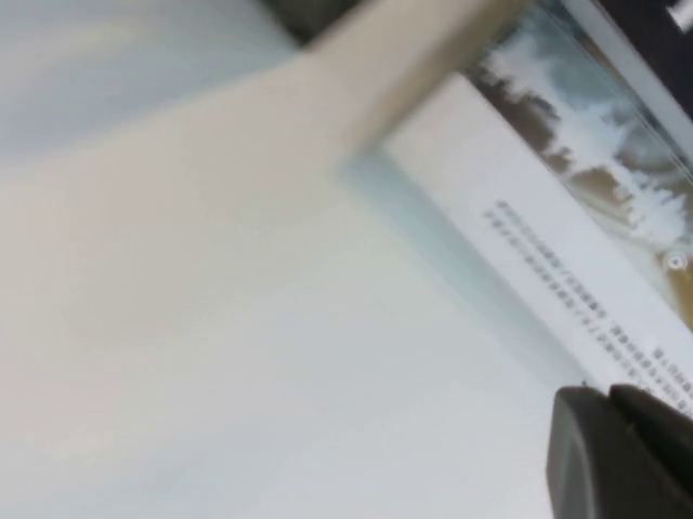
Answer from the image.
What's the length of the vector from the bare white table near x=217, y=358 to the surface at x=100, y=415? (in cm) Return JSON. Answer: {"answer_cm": 4.9}
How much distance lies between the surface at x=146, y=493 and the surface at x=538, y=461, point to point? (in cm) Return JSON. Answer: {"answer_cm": 14.2}
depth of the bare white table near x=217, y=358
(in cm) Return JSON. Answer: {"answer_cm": 23.5}
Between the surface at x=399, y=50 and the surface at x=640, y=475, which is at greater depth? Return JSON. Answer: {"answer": "surface at x=399, y=50"}
